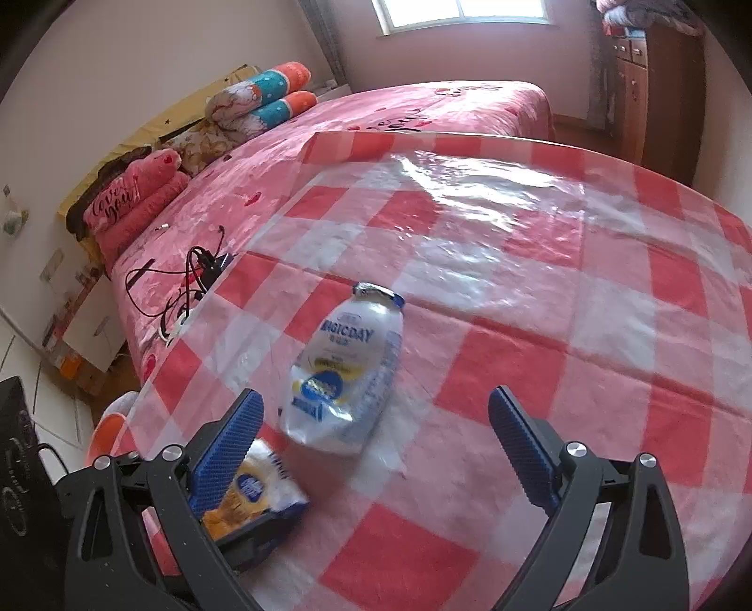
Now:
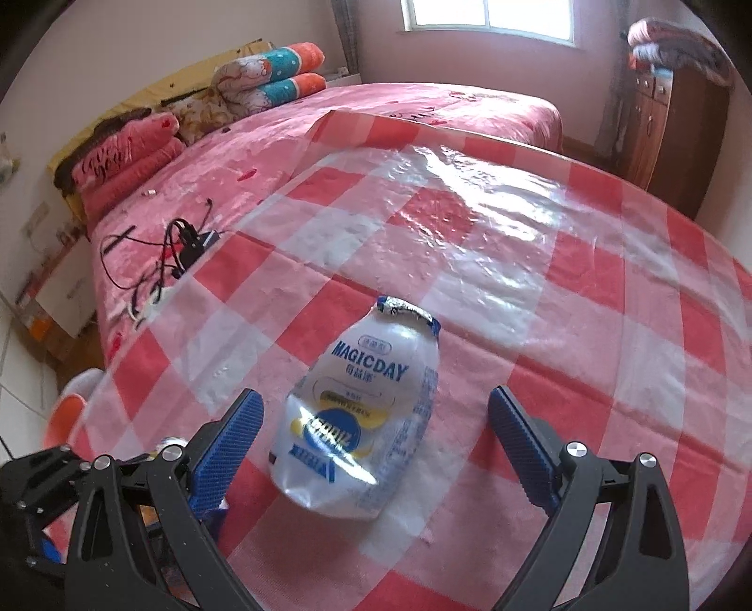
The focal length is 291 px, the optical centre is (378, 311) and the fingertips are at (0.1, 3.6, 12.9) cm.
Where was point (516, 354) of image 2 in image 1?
[472, 316]
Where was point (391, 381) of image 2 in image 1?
[362, 343]
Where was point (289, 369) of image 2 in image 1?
[293, 350]
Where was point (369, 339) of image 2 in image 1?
[345, 314]
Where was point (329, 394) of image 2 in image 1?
[320, 360]
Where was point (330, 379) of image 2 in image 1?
[320, 349]
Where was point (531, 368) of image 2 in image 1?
[486, 326]
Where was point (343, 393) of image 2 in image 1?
[330, 357]
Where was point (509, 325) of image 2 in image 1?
[466, 293]
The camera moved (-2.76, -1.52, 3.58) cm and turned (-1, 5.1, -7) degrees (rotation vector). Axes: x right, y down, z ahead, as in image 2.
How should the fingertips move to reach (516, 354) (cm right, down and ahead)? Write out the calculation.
In image 1: (472, 316)
Lens distortion: too large to triangulate
Estimated depth ~ 12.7 cm
Right of the camera ~ 6.6 cm
Down from the camera ~ 2.1 cm
Offset = (right, down, depth) - fingertips = (6.6, 2.1, 12.7) - (0.1, 3.6, 12.9) = (6.5, -1.5, -0.2) cm
Is that point where the fingertips would close? no
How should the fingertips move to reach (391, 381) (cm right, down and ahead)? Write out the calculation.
In image 1: (362, 343)
Lens distortion: small
Without the rotation = (362, 343) rotated by (1, -5.1, 7) degrees = (332, 334)
Parallax in x = 332 - 391 = -59 px
Pixels from centre = 332 - 378 = -46 px
Depth = (focal length * move right - pixels from centre * move ahead) / parallax = (291 * (-2.76) - (-46) * 3.58) / (-59) = (-803.16 - (-164.68)) / (-59) = -638.48 / (-59) = 10.8 cm
Right of the camera = (x - centre x) * depth / focal length = (391 - 378) * 10.8 / 291 = 0.5 cm
Down from the camera = (y - centre y) * depth / focal length = (381 - 311) * 10.8 / 291 = 2.6 cm
Offset = (right, down, depth) - fingertips = (0.5, 2.6, 10.8) - (0.1, 3.6, 12.9) = (0.4, -1.0, -2.1) cm
Is that point where the fingertips would close? maybe
